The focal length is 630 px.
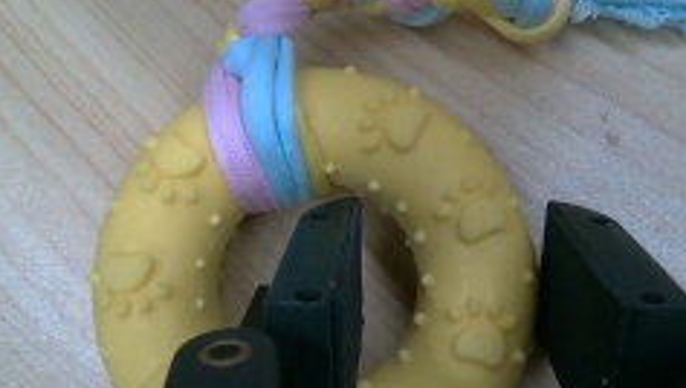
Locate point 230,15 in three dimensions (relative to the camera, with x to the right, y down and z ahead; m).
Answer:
(-0.021, -0.034, 0.125)

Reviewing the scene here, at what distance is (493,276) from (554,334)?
12 millimetres

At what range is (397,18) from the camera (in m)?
0.116

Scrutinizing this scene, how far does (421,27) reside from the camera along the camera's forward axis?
0.121 metres

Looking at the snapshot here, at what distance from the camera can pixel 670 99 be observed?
0.113m

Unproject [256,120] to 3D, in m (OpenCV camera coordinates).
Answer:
(-0.013, -0.011, 0.096)

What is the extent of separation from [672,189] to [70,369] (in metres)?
0.112

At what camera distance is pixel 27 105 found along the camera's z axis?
125mm

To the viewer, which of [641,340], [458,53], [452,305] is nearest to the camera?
[641,340]

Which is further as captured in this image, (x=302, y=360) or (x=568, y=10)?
(x=568, y=10)

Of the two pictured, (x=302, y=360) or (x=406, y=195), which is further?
(x=406, y=195)

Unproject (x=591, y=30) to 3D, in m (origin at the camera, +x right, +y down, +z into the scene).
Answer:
(0.048, -0.031, 0.118)

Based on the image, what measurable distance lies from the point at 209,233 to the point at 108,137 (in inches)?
1.43

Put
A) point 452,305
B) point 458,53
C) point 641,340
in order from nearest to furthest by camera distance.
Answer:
point 641,340 → point 452,305 → point 458,53

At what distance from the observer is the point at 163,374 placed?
83 millimetres

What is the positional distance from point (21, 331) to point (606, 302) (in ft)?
0.324

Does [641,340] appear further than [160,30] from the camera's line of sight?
No

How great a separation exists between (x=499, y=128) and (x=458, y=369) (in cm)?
4.8

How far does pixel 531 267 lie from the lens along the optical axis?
3.38 inches

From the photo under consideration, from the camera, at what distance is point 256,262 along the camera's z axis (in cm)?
11.0

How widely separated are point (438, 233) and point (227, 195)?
33 millimetres

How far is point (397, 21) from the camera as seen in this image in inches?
4.59

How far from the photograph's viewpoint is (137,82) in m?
0.124
